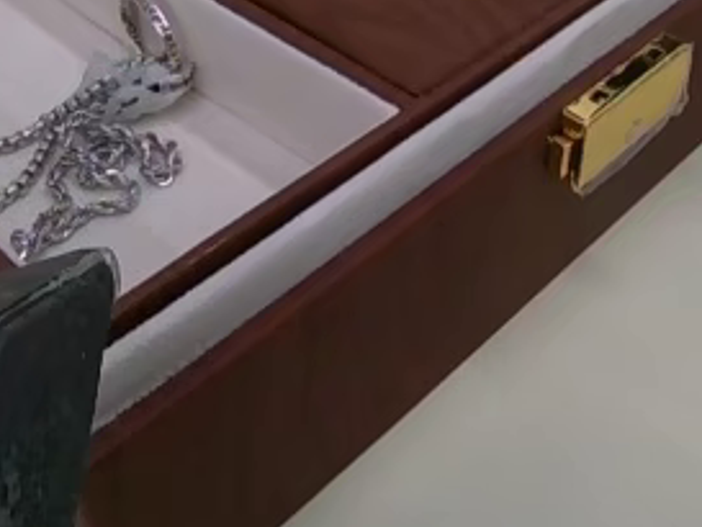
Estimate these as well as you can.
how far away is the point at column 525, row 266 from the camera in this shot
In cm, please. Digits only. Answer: 19.5
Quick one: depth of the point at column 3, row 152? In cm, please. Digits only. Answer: 19.7
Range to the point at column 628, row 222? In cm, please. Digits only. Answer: 22.1
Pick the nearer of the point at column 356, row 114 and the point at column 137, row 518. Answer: point at column 137, row 518
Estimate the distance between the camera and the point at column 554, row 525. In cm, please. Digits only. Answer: 17.1
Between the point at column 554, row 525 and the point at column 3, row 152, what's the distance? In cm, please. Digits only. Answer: 12.2
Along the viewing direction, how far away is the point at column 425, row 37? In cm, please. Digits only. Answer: 17.5
